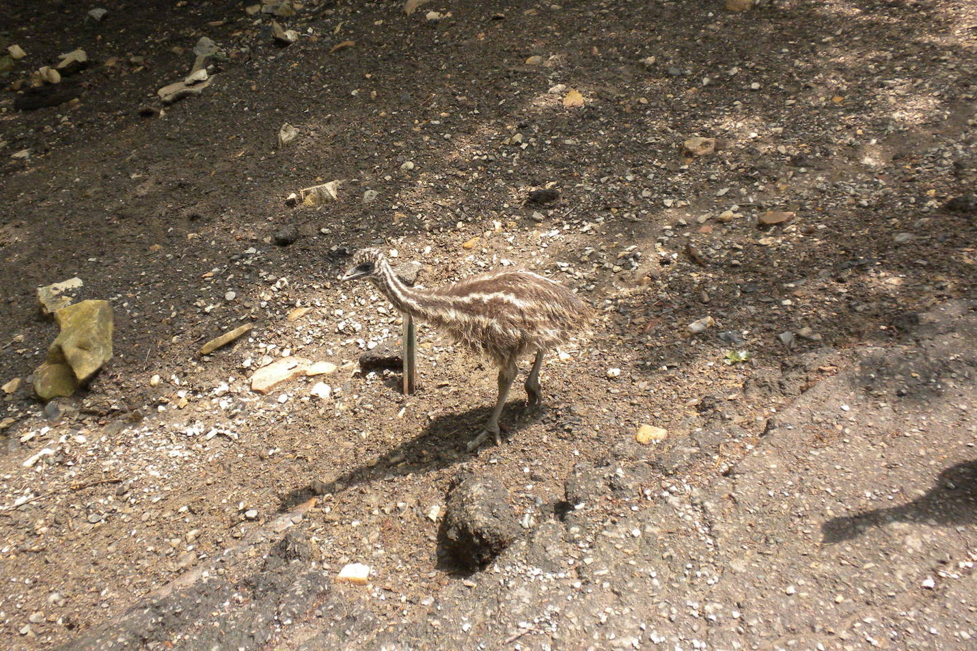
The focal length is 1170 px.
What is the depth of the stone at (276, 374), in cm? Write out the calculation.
Opposite edges: (253, 390), (306, 359)
Actual span ≈ 13.8 cm
Span in the image = √((306 − 253)² + (390 − 359)²) = 61 px
Depth = focal length × actual span ÷ span in the image = 1170 × 13.8 ÷ 61 = 264.7 cm
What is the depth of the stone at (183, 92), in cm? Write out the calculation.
Opposite edges: (159, 96), (211, 80)
Actual span ≈ 19.0 cm
Span in the image = √((211 − 159)² + (96 − 80)²) = 54 px
Depth = focal length × actual span ÷ span in the image = 1170 × 19.0 ÷ 54 = 411.7 cm
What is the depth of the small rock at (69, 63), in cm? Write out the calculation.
Opposite edges: (55, 68), (88, 56)
Actual span ≈ 12.9 cm
Span in the image = √((88 − 55)² + (68 − 56)²) = 35 px
Depth = focal length × actual span ÷ span in the image = 1170 × 12.9 ÷ 35 = 431.2 cm
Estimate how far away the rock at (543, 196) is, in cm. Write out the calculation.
Opposite edges: (527, 198), (560, 195)
Actual span ≈ 9.6 cm
Span in the image = √((560 − 527)² + (198 − 195)²) = 33 px
Depth = focal length × actual span ÷ span in the image = 1170 × 9.6 ÷ 33 = 340.4 cm
